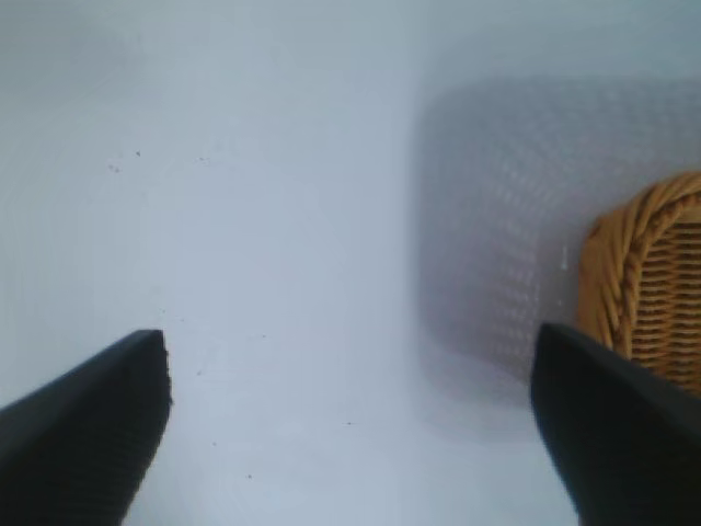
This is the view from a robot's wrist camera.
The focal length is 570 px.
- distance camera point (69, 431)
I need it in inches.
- about 3.3 inches
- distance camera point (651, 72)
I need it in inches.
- about 11.6 inches
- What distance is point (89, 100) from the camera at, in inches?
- about 10.8 inches
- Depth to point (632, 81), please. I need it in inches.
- about 11.6 inches
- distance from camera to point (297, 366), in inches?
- about 12.3 inches
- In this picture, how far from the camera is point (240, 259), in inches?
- about 11.7 inches
